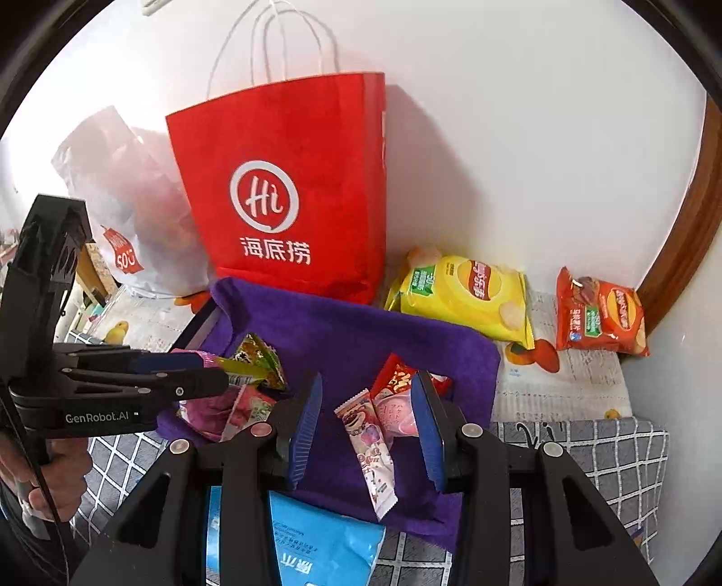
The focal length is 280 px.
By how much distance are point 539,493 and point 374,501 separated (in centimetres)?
15.6

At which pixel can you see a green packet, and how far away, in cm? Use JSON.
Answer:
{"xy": [259, 356], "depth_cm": 24.1}

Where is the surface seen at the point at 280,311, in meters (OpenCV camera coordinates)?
(-0.109, 0.006, 0.338)

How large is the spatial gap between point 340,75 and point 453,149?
170 mm

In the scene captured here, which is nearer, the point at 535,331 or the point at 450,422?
the point at 450,422

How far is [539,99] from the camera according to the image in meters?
0.196

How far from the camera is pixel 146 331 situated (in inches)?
12.84

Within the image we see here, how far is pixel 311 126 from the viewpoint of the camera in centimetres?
19.1

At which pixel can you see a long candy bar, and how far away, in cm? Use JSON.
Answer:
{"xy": [372, 455], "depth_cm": 19.6}

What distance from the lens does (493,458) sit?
0.209 ft

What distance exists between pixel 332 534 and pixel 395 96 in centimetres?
40.0

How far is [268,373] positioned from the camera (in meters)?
0.237

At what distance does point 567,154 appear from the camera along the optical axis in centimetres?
23.0

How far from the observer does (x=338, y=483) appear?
0.676ft

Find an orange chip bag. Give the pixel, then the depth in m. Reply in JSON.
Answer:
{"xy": [600, 318], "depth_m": 0.286}

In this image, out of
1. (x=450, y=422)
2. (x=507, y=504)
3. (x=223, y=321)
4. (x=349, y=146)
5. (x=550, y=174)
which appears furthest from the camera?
(x=223, y=321)

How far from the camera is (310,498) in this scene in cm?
17.2

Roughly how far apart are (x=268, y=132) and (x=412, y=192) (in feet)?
0.631

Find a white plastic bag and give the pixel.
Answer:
(131,212)

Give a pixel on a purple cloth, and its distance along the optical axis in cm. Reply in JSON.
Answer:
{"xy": [361, 332], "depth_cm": 31.8}

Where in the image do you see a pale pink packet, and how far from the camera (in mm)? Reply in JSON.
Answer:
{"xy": [396, 414], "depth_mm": 227}

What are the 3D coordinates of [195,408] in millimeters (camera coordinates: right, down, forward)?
(-144, 85, 190)

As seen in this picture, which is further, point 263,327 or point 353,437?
point 263,327
